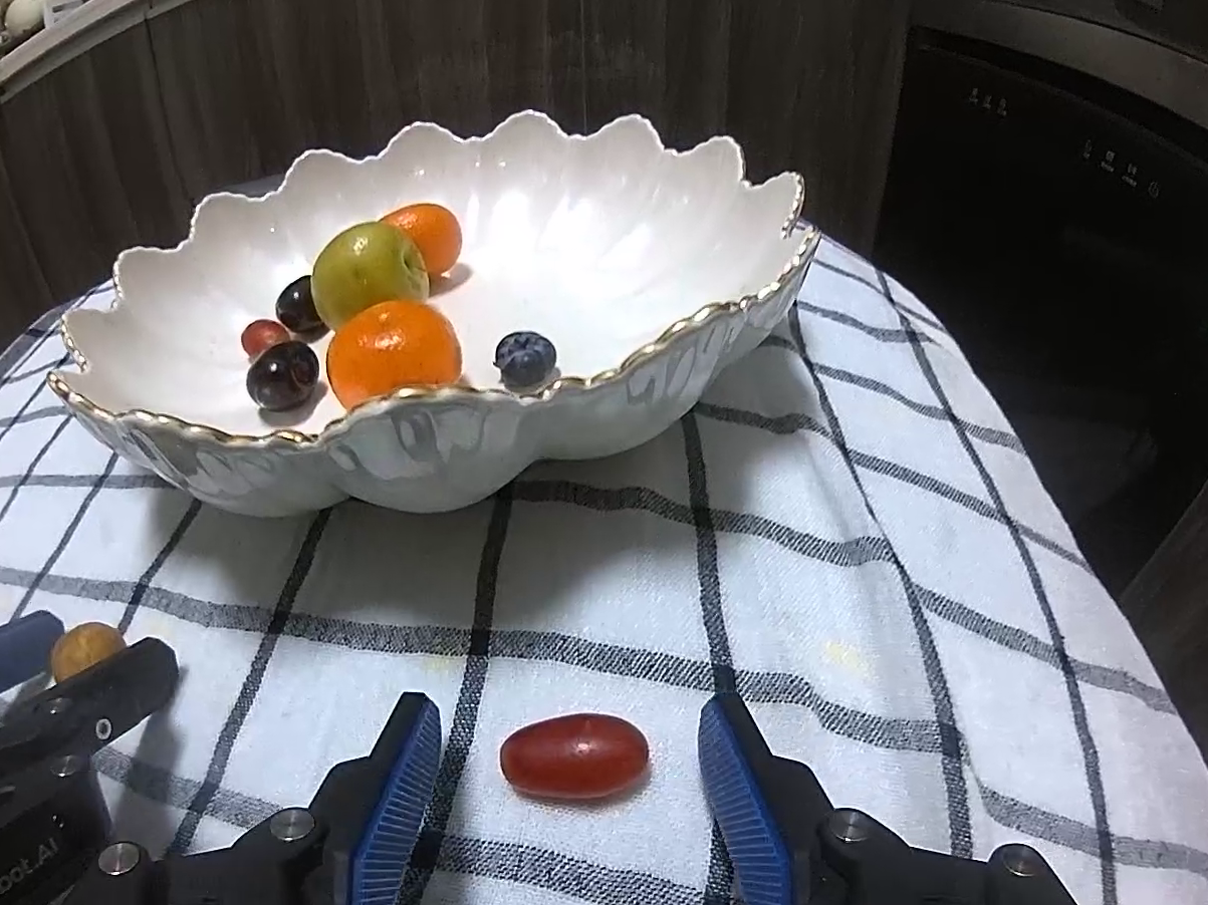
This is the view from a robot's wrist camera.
Give the true size of the red oval cherry tomato along its longest axis. Give it in centimeters. Just the number.
3.1
Which is the far one, the blue-and-white checked cloth or the red oval cherry tomato?
blue-and-white checked cloth
In this picture, how far from the camera is the blueberry? Give it in centimeters. Just the number.
20.3
